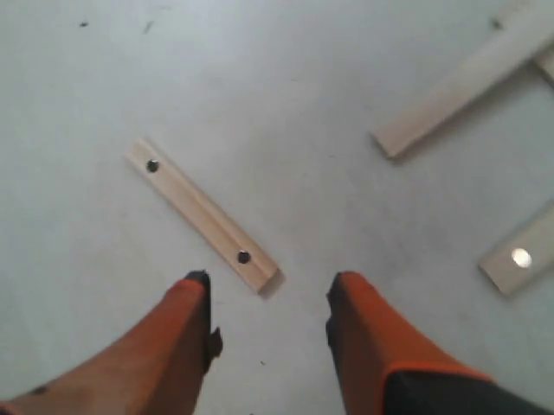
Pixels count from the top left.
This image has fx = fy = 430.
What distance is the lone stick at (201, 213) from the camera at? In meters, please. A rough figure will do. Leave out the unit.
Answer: 0.24
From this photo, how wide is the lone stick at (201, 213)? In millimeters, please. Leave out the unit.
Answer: 18
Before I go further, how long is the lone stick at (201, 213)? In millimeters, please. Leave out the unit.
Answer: 117
